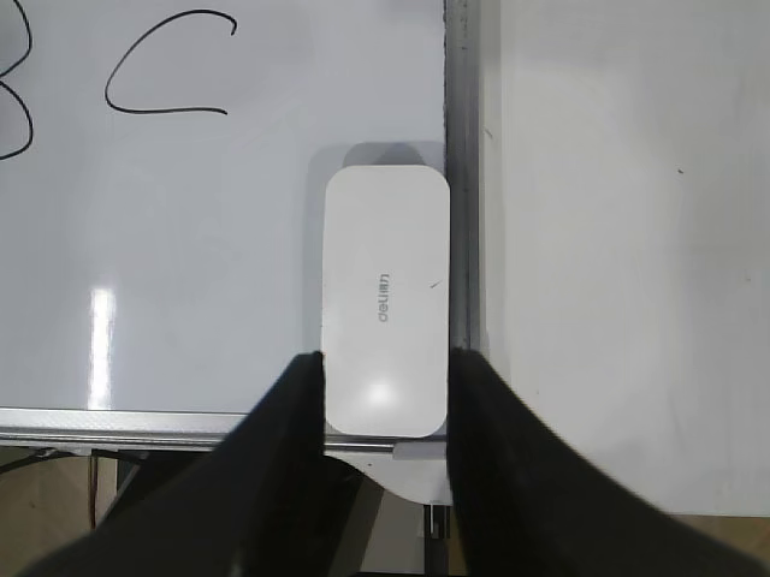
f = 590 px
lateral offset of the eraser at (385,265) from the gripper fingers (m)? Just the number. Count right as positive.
0.005
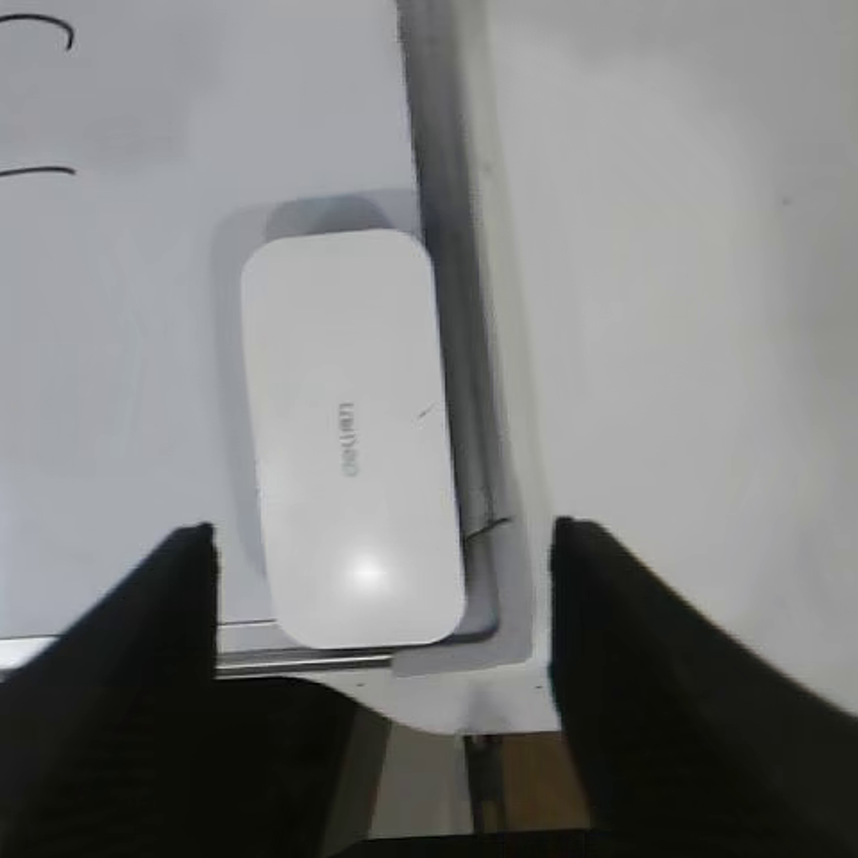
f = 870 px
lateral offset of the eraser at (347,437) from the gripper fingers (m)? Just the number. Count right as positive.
-0.007
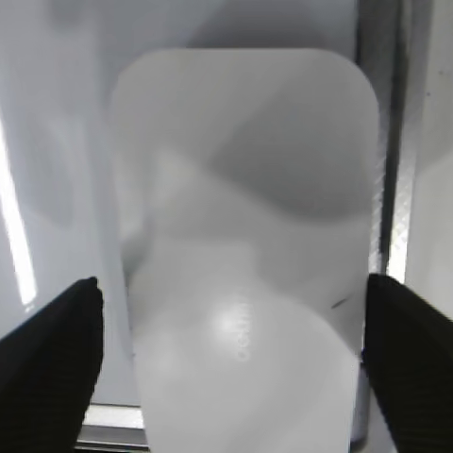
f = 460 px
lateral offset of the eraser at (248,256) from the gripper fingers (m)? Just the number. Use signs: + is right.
0.005
